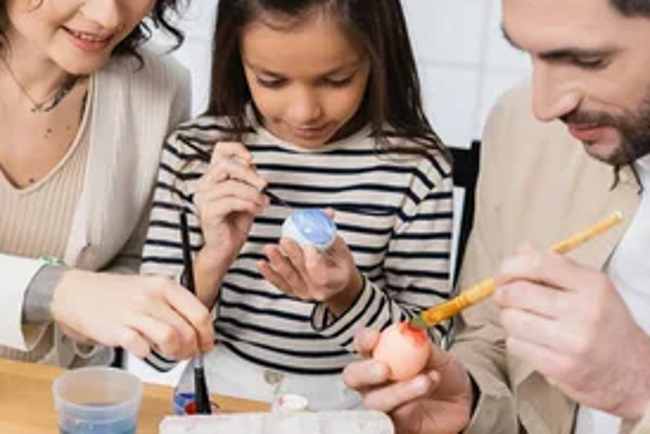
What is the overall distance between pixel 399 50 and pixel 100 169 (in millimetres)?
439

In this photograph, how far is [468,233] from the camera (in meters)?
1.83

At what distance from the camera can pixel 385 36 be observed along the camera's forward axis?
1.69 meters

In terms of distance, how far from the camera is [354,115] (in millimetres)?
1784

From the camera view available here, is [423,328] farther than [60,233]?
No

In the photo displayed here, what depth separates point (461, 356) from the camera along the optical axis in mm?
1635

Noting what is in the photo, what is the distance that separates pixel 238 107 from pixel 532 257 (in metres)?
0.70

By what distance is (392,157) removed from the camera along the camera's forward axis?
179cm

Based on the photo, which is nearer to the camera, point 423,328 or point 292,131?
point 423,328

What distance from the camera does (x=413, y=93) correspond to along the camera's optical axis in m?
1.80

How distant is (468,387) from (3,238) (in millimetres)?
726

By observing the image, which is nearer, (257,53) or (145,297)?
(145,297)

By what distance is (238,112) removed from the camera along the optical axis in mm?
1814

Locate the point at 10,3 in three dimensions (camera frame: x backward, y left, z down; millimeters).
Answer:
(-1723, 411, -280)

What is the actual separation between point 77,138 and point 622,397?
921mm

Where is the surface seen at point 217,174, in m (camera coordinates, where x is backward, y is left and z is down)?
(-1.59, 0.13, -0.05)

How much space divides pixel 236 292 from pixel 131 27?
384 millimetres

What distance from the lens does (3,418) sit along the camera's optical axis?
4.61 ft

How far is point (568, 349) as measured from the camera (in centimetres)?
120

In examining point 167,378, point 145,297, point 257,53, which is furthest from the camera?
point 167,378

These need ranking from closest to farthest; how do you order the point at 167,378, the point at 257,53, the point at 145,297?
the point at 145,297 < the point at 257,53 < the point at 167,378

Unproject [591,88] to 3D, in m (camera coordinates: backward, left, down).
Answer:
(-1.38, -0.27, -0.13)

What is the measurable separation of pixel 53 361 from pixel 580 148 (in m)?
0.76
